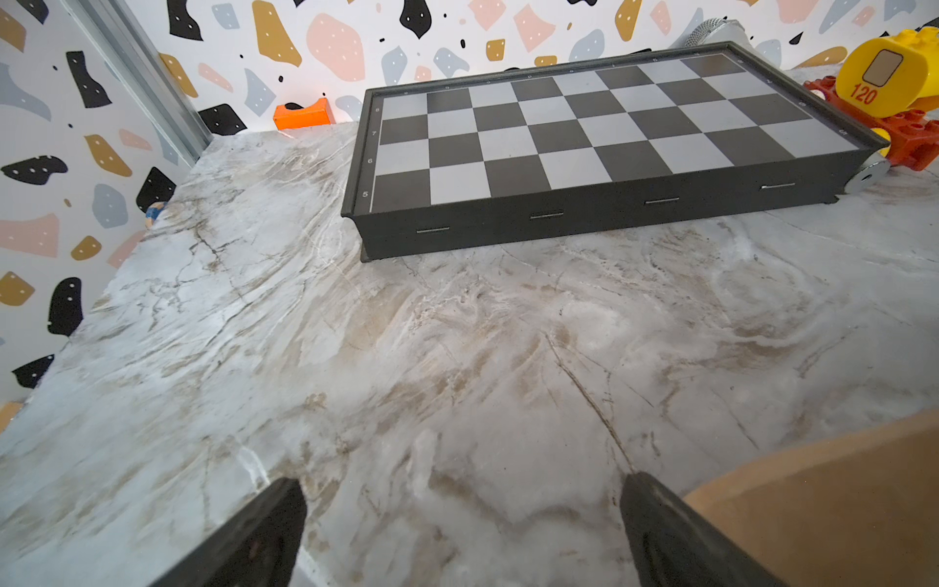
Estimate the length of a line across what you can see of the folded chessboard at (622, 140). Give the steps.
Real span ~ 35.0 cm
Opposite edges: (347, 176), (842, 113)
Span in the image = sqrt((842 - 347)**2 + (176 - 113)**2) = 499 px
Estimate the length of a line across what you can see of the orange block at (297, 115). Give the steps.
Real span ~ 6.4 cm
Opposite edges: (274, 121), (331, 109)
Span in the image = sqrt((331 - 274)**2 + (121 - 109)**2) = 58 px
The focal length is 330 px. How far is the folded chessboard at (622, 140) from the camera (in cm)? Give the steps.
Distance = focal length * real span / span in the image = 330 * 35.0 / 499 = 23.1 cm
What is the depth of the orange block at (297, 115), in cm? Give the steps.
Distance = focal length * real span / span in the image = 330 * 6.4 / 58 = 36.4 cm
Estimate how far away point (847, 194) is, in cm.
24.5
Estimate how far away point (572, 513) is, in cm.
14.5
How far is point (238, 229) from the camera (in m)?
0.275
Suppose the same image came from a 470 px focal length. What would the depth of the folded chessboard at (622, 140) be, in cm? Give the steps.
Distance = focal length * real span / span in the image = 470 * 35.0 / 499 = 33.0 cm
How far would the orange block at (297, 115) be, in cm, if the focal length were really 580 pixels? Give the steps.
Distance = focal length * real span / span in the image = 580 * 6.4 / 58 = 64.0 cm
